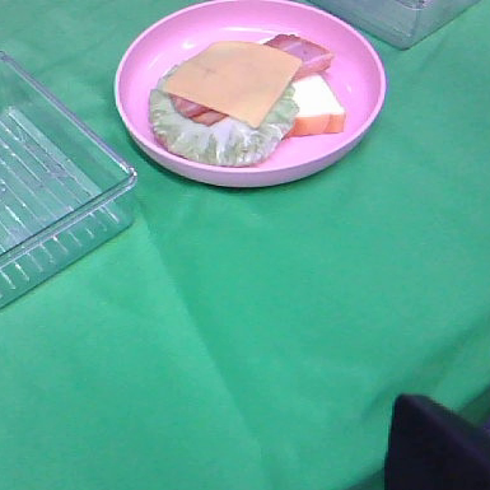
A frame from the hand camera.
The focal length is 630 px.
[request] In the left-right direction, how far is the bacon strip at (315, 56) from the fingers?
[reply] Right 0.117 meters
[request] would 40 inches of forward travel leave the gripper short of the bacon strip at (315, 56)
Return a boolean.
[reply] False
